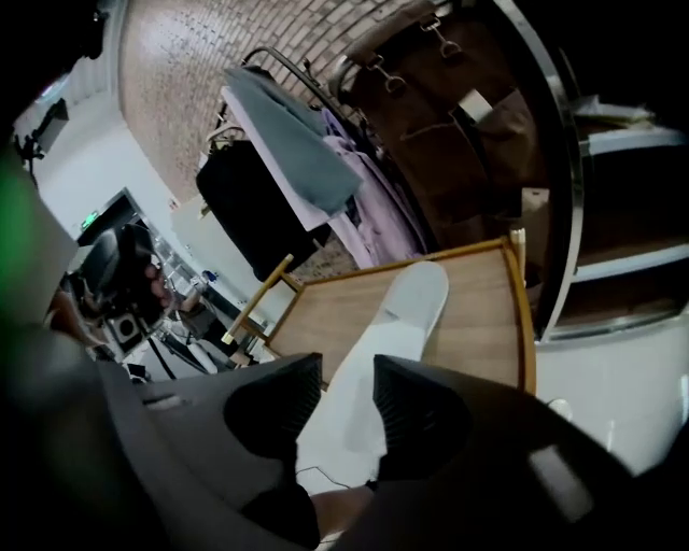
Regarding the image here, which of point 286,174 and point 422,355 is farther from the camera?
point 286,174

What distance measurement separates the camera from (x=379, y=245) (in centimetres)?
47.8

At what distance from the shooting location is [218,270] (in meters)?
1.42

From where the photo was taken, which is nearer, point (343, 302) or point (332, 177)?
point (332, 177)

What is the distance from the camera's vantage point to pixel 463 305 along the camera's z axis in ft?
0.68

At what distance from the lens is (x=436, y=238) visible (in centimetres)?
36.4

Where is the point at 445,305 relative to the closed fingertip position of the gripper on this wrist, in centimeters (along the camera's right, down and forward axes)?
(16.0, -0.7, 12.0)

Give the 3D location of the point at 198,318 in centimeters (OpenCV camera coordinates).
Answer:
(-138.0, 39.9, 119.6)

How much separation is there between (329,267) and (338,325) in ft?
3.32

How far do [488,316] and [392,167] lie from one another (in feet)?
1.65

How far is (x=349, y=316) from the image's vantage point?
356 millimetres

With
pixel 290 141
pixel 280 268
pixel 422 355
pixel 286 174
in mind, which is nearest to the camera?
pixel 422 355

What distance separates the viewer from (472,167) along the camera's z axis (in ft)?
0.62

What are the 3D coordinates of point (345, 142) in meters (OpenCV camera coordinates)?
(-0.002, -0.369, 0.377)

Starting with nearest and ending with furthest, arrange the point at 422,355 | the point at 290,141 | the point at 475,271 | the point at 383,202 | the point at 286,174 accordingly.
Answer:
the point at 422,355 → the point at 475,271 → the point at 290,141 → the point at 286,174 → the point at 383,202

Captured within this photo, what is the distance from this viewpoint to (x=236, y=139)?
484 millimetres

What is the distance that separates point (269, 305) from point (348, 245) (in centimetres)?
157.1

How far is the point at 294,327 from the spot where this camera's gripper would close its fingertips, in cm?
40.4

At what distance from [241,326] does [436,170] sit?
637 mm

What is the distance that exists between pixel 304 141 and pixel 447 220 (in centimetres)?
33.4

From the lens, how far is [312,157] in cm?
28.3

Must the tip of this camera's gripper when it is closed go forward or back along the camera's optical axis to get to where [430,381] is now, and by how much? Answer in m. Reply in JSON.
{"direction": "back", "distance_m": 0.050}

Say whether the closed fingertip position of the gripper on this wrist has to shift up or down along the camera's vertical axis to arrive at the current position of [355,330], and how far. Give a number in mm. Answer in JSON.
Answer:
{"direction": "down", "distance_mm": 57}

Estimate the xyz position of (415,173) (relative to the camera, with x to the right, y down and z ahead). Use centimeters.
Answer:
(13.5, -19.9, 27.3)

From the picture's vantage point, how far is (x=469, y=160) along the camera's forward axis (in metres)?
0.18

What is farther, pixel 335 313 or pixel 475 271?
pixel 335 313

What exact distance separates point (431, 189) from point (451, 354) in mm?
289
